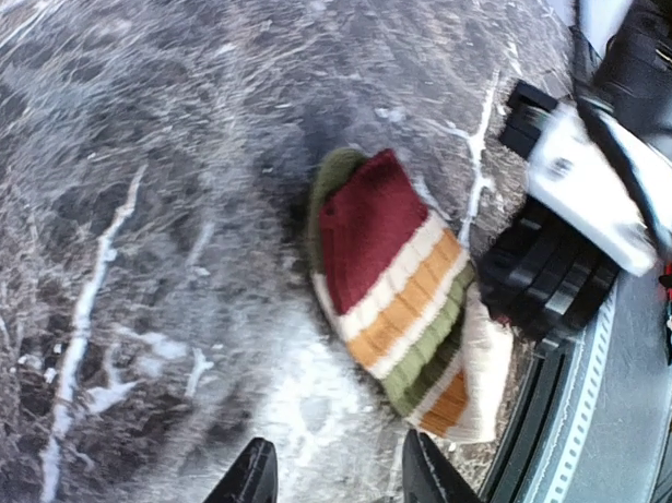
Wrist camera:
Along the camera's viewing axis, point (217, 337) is 13.3 centimetres out.
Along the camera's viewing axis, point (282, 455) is 13.6 centimetres out.
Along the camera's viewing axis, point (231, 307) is 13.8 centimetres out.
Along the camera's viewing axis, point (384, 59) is 20.2 centimetres out.
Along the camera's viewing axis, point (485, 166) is 22.9 centimetres out.
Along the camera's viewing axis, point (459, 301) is 17.5 centimetres out.
